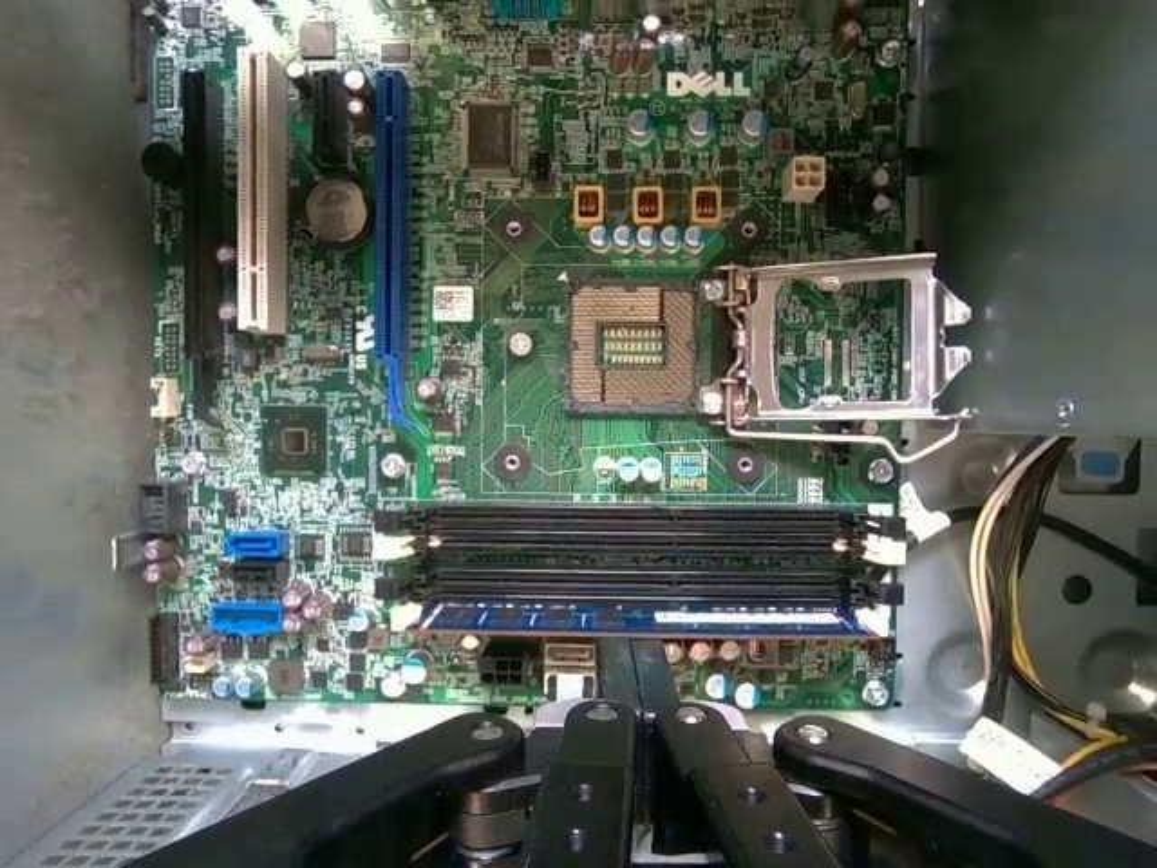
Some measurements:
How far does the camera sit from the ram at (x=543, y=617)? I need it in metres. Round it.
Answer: Roughly 0.22 m from the viewpoint.
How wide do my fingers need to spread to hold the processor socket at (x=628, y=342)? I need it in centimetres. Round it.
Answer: About 4 cm, judging by the image.
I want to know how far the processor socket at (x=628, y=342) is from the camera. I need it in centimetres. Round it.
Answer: Depth: 23 cm.
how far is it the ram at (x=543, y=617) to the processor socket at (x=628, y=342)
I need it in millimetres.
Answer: Roughly 90 mm in a straight line.
